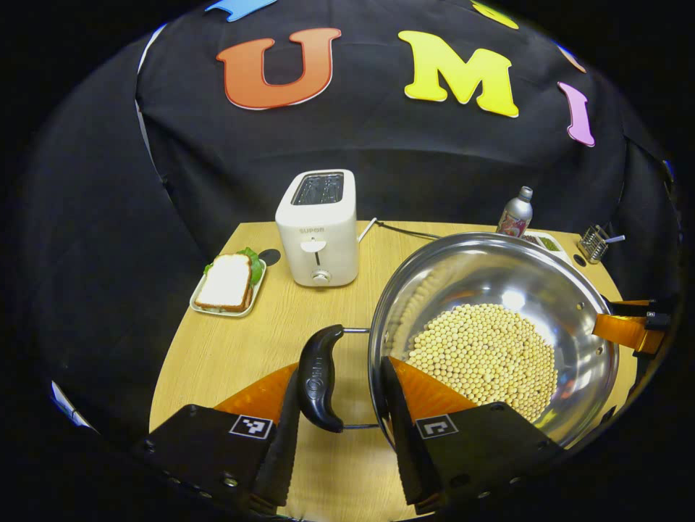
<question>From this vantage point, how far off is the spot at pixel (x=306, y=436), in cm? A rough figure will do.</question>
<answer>Its depth is about 21 cm.</answer>
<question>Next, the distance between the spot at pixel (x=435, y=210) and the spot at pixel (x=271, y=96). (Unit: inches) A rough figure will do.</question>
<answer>Estimated: 22 in.</answer>
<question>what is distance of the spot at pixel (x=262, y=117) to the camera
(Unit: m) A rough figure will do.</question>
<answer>It's roughly 0.44 m from the lens.</answer>
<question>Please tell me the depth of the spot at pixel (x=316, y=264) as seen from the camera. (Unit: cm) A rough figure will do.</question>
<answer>Approximately 36 cm.</answer>
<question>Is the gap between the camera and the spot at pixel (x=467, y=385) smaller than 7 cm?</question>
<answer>No.</answer>
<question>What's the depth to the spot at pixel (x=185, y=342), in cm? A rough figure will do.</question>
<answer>I'd estimate 31 cm.</answer>
